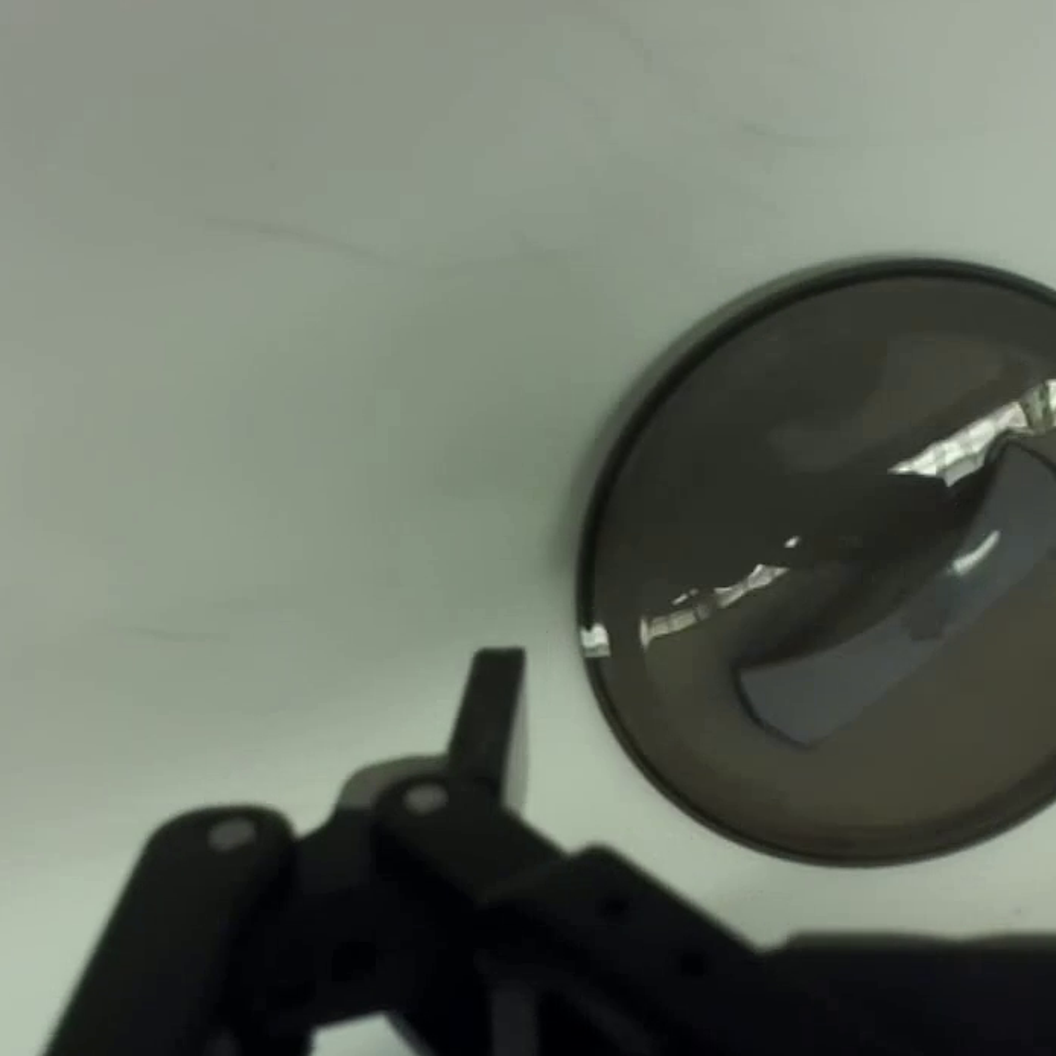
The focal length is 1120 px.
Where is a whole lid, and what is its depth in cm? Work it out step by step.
Pixel: (778, 458)
Edges: (887, 259), (887, 865)
Size in pixels = 865 - 259 = 606 px
True size ≈ 11.7 cm
Depth = focal length * true size / size in pixels = 1120 * 11.7 / 606 = 21.6 cm
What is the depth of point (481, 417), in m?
0.193
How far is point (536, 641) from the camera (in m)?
0.205
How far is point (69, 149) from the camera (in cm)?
17.5
